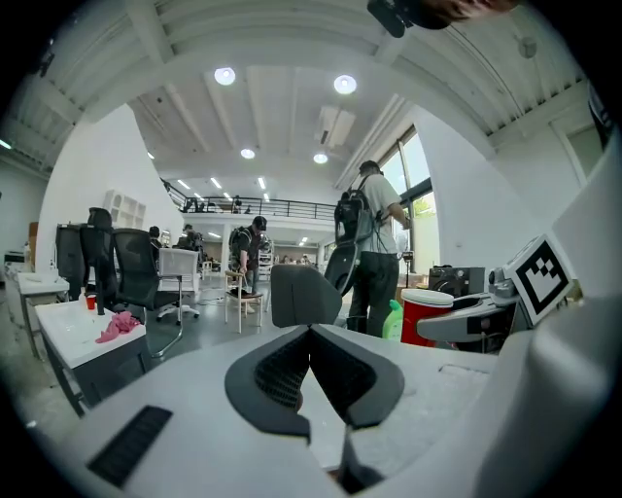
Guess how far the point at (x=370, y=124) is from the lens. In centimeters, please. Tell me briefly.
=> Close to 352 cm.
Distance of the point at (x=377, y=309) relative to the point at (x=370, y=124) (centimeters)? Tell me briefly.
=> 521 cm
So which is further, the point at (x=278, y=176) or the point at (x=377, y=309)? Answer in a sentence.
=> I'd go with the point at (x=278, y=176).
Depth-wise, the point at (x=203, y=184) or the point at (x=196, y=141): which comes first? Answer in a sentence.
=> The point at (x=196, y=141) is the nearer one.
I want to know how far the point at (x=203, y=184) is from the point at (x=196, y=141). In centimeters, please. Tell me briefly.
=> Close to 214 cm.
